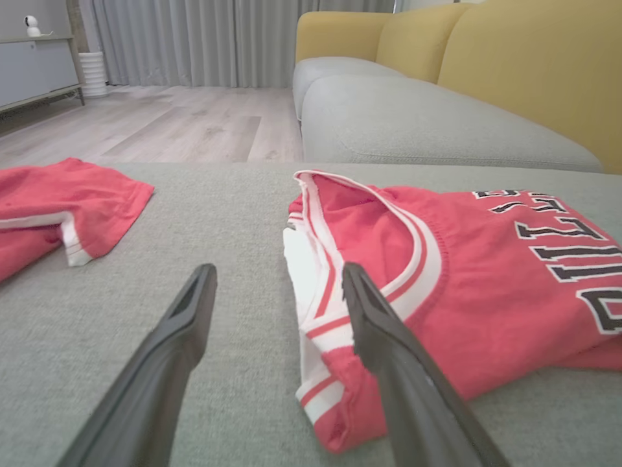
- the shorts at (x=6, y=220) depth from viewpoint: 19.7 cm.
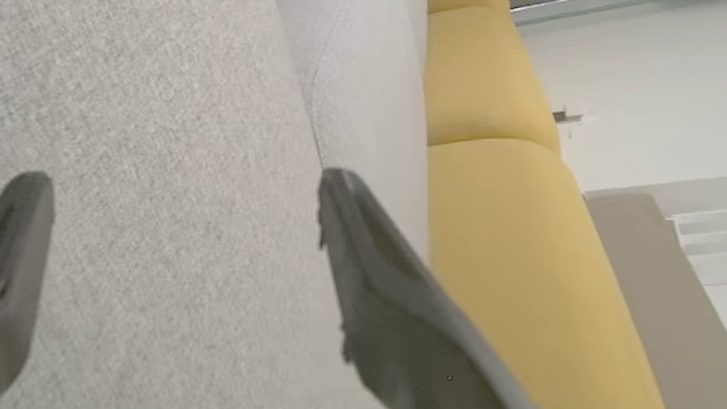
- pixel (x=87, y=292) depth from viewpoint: 15.7 cm.
